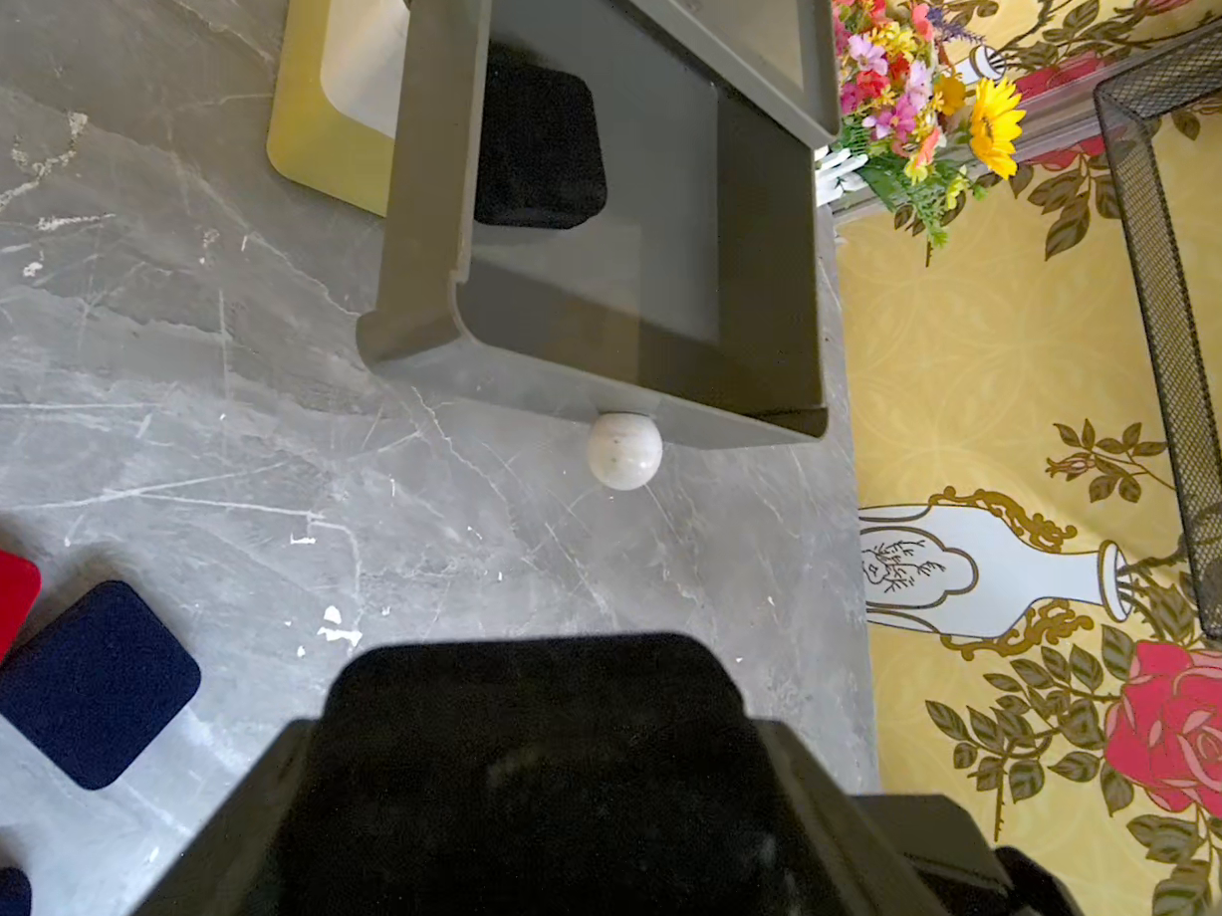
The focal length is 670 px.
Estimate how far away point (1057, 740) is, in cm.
63.1
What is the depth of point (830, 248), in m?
0.800
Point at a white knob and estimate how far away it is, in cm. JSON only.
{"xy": [627, 445], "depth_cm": 24.1}
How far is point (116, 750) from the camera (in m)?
0.258
